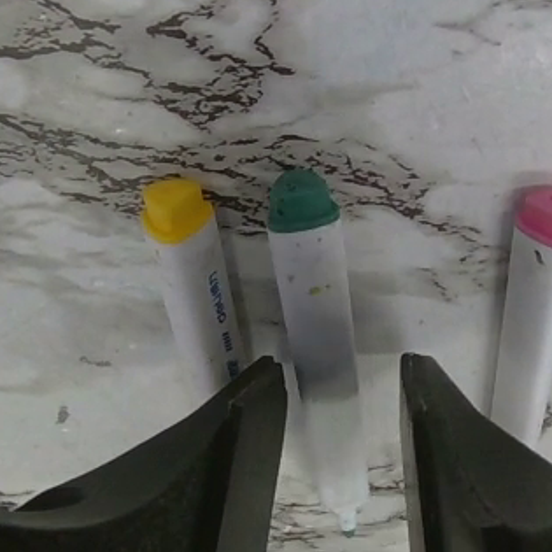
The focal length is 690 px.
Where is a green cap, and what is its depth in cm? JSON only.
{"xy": [304, 205], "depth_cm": 12.3}
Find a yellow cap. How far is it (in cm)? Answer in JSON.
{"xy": [176, 212], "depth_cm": 11.9}
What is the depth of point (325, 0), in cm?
10.9
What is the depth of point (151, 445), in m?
0.093
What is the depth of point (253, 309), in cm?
14.6
